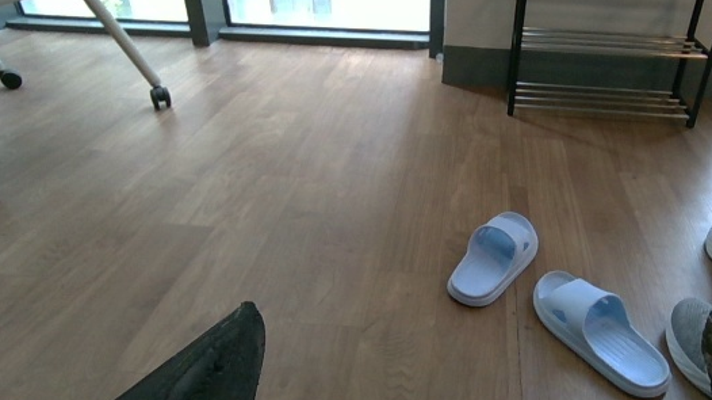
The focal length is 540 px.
- In Hebrew reading order, which of the sandals or the castor would be read last?
[a] the castor [b] the sandals
- [a]
- Switching this landscape shot to portrait by rotating it 90 degrees to the right, is the sandals above or below the castor?
[a] above [b] below
- [b]
- If an editor dragged the two together until they overlapped, respecting occlusion by depth, which of the castor or the sandals would get covered?
[a] the castor [b] the sandals
- [a]
- Suppose a radar at the camera lens pinged once. Would the echo off the sandals arrive before the echo off the castor?
[a] yes [b] no
- [a]
